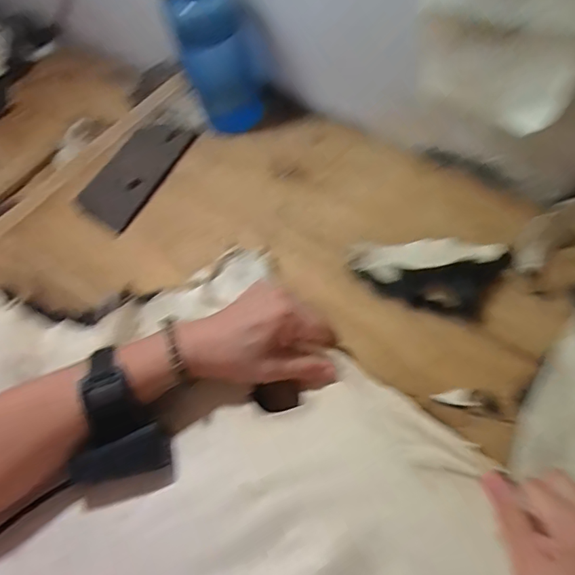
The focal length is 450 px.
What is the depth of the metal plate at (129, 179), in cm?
56.7
